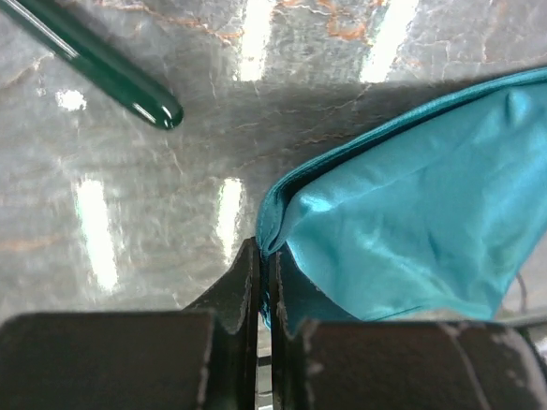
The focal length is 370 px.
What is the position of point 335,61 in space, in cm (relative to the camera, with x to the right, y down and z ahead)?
(2.6, -6.0, 15.1)

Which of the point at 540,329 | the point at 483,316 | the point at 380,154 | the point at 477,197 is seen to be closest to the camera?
the point at 380,154

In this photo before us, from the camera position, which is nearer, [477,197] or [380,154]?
[380,154]

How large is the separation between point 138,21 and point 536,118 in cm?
20.0

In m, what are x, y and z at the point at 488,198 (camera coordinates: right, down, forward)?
(0.126, -0.004, 0.215)

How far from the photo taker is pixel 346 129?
0.178m

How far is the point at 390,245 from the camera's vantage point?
0.696ft

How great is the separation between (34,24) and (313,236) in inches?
5.71

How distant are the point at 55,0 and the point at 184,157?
2.92 inches

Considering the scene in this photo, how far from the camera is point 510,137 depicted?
19.7 centimetres

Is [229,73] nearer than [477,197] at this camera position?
Yes

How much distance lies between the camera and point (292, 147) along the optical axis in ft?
0.583

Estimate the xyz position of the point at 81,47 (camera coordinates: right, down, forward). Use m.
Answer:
(-0.062, -0.051, 0.115)

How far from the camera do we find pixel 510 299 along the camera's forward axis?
407 mm

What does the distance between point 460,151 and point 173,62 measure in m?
0.150

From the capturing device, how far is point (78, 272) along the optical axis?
0.203 m

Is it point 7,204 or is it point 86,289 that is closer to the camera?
point 7,204

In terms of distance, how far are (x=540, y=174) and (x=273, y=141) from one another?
164 millimetres

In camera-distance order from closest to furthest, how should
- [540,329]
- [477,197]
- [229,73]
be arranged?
[229,73], [477,197], [540,329]

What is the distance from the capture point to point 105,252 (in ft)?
0.645

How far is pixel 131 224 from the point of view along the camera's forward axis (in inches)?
7.35

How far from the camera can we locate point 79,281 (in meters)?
0.207

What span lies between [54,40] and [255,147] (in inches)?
3.46
